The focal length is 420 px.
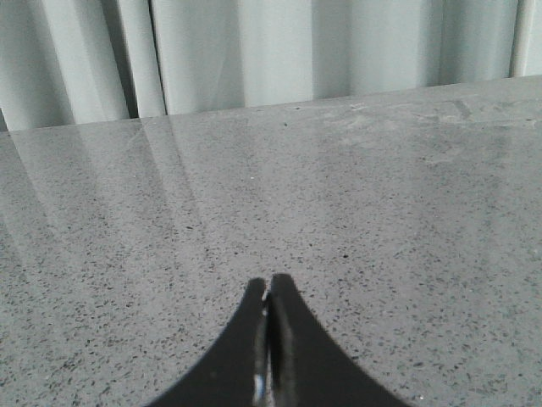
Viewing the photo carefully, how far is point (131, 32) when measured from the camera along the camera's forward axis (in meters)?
0.599

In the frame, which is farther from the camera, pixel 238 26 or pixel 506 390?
pixel 238 26

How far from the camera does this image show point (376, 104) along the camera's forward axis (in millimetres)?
585

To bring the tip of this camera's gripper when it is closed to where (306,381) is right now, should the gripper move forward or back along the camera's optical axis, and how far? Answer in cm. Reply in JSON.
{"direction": "back", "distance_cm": 5.0}

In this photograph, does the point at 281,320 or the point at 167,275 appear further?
the point at 167,275

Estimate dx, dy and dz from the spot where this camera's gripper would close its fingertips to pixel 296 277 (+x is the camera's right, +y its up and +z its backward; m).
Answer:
(0.015, -0.020, -0.142)

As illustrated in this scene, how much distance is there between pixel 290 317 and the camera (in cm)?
8.9

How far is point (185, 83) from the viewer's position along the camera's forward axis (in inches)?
24.96

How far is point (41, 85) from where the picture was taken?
0.669 m

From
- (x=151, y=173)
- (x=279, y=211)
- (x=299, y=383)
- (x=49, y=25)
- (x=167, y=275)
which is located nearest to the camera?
(x=299, y=383)

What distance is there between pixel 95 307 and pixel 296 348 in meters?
0.211

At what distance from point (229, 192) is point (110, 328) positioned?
171mm

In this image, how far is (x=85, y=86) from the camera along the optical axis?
63.5 cm

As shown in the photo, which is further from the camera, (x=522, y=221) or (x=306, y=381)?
(x=522, y=221)

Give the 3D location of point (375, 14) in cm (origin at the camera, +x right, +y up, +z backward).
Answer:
(15.6, 25.9, -60.9)

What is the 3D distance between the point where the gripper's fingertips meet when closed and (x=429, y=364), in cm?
11.3

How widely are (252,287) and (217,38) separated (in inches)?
22.80

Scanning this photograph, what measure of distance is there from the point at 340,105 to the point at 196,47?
0.228 meters

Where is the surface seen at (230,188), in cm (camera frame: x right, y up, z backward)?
(-3.5, 0.5, -38.6)

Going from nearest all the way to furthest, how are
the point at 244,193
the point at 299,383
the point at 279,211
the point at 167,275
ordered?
the point at 299,383 < the point at 167,275 < the point at 279,211 < the point at 244,193

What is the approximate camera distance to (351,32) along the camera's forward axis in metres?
0.625

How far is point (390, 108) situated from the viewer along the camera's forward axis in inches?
22.04

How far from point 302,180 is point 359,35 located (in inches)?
13.53

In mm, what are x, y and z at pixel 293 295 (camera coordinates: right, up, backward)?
(6, -24, -100)

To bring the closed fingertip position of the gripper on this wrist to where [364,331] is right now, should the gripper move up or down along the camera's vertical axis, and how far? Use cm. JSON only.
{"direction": "down", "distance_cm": 3.8}

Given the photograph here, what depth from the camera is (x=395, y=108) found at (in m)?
0.557

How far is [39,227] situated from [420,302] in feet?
1.003
